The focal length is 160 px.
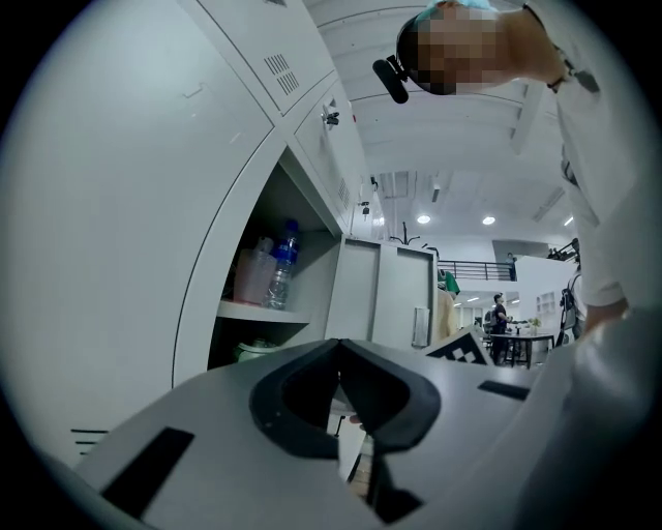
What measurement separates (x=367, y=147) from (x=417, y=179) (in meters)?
3.610

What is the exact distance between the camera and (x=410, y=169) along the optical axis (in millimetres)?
1317

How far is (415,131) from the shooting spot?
3.702 ft

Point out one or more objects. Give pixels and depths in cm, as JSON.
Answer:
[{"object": "pink cup", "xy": [252, 274], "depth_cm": 27.1}]

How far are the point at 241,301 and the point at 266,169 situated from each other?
22.6cm

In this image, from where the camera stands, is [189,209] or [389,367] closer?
[389,367]

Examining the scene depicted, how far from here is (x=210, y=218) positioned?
0.103 metres

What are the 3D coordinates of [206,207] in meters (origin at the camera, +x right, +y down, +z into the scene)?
(-0.098, -0.045, 0.099)

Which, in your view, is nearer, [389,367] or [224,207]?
[389,367]

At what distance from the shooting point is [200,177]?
89mm

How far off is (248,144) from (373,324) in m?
0.365

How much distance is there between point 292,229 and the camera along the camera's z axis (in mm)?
400

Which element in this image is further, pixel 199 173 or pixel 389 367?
pixel 199 173

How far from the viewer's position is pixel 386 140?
1.333 metres

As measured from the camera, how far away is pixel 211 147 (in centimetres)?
9.1

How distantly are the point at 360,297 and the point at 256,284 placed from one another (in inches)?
8.78

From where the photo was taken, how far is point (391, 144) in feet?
4.431

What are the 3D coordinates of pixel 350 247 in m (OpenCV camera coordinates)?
(0.046, -0.042, 0.387)
